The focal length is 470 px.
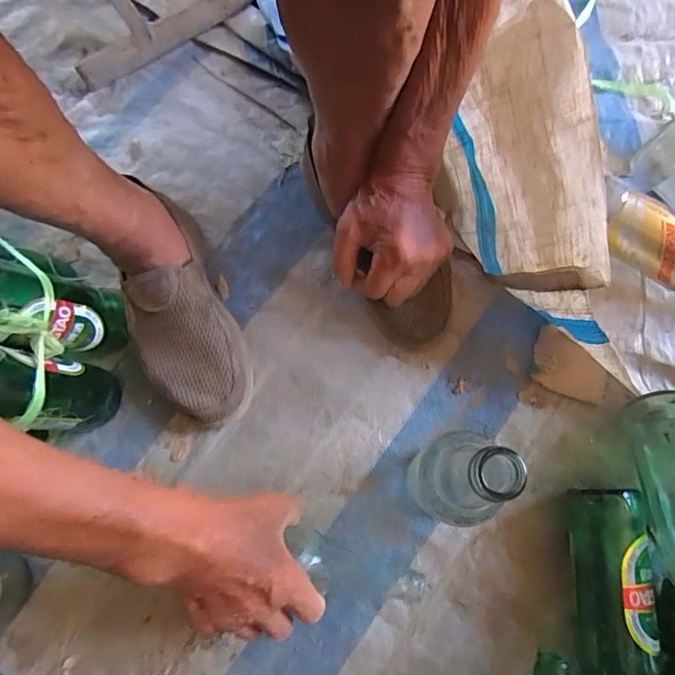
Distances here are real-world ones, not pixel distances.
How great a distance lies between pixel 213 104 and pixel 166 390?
0.384m

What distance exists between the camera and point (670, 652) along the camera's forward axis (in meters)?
0.355

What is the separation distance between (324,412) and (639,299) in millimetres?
369

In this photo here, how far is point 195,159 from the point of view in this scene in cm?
61.6

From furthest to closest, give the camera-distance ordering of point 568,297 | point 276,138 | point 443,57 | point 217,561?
point 276,138 > point 568,297 > point 443,57 > point 217,561

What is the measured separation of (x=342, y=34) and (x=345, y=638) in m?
0.499

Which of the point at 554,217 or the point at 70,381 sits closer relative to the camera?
the point at 554,217

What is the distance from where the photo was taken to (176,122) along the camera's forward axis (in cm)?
63.7

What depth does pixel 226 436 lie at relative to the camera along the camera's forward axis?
502 mm

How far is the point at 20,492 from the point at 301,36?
13.02 inches

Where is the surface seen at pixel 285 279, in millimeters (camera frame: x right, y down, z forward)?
(-56, -64, 552)

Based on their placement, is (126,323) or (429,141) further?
(126,323)

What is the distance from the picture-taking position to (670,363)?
0.453 meters

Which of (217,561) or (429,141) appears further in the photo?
(429,141)

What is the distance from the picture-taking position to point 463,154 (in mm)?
501

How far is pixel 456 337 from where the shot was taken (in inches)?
19.91

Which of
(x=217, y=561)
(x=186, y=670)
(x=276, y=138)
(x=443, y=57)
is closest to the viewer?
(x=217, y=561)

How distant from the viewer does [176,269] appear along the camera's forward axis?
479 mm

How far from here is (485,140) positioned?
17.40 inches

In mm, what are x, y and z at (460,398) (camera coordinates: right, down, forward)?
(133, 66, 480)

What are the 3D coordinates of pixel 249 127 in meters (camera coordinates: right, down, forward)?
(-0.105, -0.262, 0.631)

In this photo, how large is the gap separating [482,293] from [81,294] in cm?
41.1

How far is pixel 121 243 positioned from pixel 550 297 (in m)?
0.395
